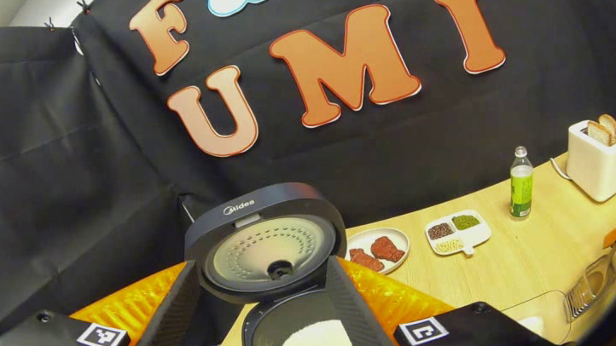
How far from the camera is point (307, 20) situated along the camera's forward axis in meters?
0.69

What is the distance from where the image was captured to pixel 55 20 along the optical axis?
2.426ft

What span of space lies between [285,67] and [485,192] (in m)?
0.79

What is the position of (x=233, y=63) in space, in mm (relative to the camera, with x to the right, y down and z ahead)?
(-233, -403, 791)

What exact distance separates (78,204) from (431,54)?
120.2 centimetres

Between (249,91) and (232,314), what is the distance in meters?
1.29

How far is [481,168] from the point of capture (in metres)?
0.78

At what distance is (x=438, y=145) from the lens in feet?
2.58

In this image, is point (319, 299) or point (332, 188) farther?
point (332, 188)

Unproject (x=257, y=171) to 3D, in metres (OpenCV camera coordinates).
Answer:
(-0.179, -0.004, 0.954)

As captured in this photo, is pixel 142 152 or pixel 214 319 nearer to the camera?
pixel 142 152

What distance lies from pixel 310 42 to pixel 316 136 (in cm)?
33.1

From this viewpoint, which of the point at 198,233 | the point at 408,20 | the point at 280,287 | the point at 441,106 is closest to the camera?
the point at 198,233

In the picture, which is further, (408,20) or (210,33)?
(210,33)

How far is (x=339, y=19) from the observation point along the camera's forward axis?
0.67 meters

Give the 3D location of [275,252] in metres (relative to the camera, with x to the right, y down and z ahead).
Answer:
(-0.045, 0.138, 0.395)

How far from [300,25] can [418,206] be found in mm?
760

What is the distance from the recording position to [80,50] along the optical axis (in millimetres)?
793

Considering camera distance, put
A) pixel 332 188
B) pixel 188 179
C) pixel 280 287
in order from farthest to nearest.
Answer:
pixel 188 179 > pixel 332 188 > pixel 280 287

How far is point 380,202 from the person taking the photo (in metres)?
0.90

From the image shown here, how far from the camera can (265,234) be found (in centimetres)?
36.3

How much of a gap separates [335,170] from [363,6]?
58.9 cm

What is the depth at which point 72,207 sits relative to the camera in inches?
23.76
